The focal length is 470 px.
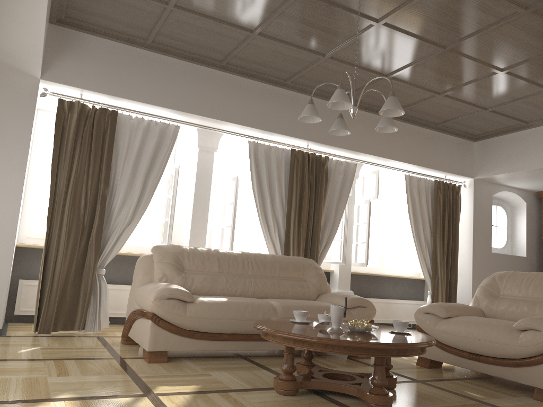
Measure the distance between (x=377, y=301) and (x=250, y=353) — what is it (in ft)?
10.7

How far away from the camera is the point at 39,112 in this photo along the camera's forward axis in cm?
521

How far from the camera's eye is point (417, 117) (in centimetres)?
628

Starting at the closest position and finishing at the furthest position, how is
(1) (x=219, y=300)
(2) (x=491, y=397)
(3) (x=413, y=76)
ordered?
(2) (x=491, y=397) < (1) (x=219, y=300) < (3) (x=413, y=76)

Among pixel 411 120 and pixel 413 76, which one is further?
pixel 411 120

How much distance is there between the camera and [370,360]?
4248mm

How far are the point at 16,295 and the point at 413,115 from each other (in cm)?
517

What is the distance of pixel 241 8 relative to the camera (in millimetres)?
3975

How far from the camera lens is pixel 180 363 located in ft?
11.4

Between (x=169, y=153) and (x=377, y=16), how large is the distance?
248 centimetres

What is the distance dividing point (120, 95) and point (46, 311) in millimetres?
2154

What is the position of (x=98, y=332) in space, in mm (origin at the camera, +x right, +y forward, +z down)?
(-1693, 4597, 1262)

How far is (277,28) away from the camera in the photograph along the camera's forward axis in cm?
426

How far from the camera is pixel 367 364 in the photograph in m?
4.00

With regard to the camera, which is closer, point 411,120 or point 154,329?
point 154,329

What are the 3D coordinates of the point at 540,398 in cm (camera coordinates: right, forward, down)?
(182, 317, 131)

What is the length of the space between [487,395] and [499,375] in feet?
1.08

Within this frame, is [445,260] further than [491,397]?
Yes

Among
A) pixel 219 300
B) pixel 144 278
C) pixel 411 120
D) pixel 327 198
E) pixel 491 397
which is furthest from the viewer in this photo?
pixel 411 120

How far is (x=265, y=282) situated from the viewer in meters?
4.47

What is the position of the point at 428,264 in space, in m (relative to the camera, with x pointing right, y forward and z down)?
(2.20, 6.61, 0.86)

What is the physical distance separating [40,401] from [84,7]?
3.31m

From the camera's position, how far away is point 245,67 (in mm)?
5141
